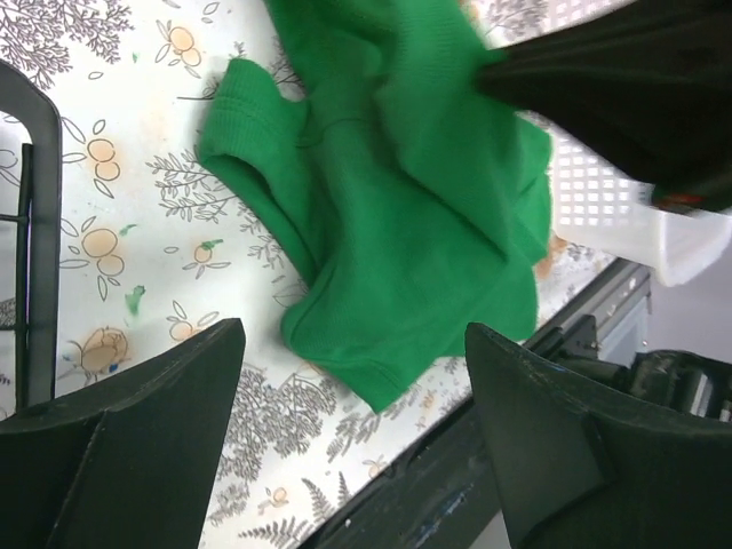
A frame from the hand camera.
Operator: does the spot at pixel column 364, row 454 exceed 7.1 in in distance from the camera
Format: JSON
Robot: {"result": true}
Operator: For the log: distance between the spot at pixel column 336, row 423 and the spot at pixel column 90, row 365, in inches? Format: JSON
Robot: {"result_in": 5.6}
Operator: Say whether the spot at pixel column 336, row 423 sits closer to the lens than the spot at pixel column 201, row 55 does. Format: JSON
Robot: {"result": false}
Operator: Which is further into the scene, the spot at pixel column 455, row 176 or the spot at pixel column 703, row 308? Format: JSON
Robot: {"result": "spot at pixel column 703, row 308"}
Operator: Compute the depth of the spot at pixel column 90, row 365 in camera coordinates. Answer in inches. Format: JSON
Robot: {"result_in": 7.1}
